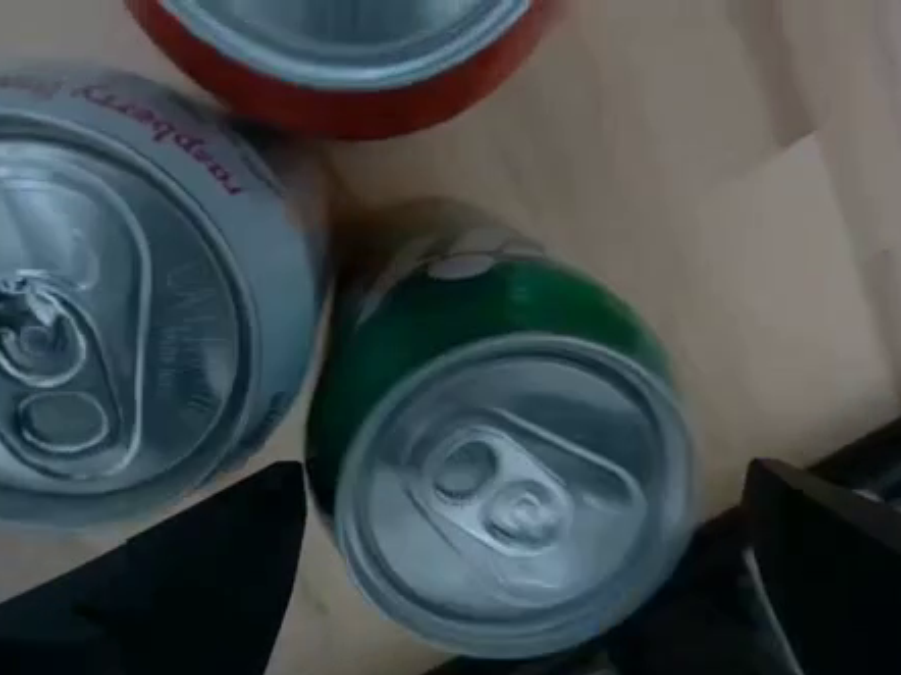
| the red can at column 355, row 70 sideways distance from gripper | 0.8 in to the left |
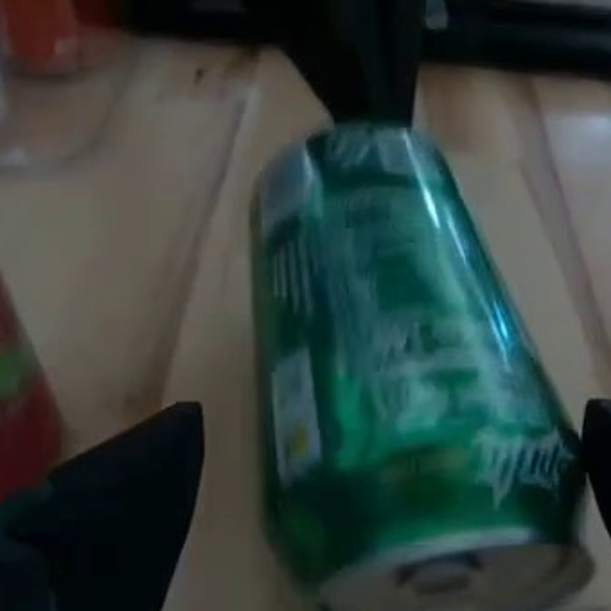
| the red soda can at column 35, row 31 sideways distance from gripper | 6.1 in to the left |
